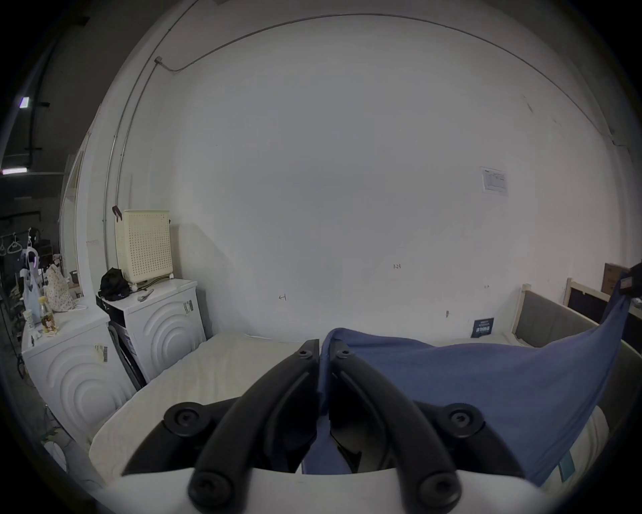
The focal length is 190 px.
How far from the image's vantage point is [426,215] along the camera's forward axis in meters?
0.896

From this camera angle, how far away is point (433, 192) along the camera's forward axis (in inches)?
34.37

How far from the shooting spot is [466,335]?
2.978 ft

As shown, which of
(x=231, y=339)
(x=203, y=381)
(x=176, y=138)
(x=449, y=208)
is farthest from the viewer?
(x=176, y=138)

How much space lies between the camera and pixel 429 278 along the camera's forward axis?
928mm

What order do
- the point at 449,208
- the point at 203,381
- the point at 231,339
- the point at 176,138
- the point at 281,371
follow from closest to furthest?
the point at 281,371
the point at 203,381
the point at 449,208
the point at 231,339
the point at 176,138

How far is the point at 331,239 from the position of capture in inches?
39.71

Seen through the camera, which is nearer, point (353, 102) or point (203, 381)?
point (203, 381)

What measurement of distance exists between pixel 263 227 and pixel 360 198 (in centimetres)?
57.4

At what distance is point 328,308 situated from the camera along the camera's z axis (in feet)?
3.461

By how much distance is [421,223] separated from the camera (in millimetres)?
907

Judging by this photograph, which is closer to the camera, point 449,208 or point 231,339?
point 449,208

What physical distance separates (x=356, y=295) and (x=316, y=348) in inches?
37.36

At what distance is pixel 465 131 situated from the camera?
76.8cm

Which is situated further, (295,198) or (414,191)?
(295,198)

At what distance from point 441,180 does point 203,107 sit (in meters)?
1.846

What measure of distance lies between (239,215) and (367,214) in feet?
2.499

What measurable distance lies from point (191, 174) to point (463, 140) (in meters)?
1.876

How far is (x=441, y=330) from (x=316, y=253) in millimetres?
881

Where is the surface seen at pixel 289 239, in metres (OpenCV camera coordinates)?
(-0.182, -0.103, 1.053)

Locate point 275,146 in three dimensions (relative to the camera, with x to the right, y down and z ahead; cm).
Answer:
(-27.6, -67.1, 100.1)

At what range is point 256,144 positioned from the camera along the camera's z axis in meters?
1.021

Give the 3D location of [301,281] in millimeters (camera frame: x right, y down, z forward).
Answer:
(-116, 139, 1068)
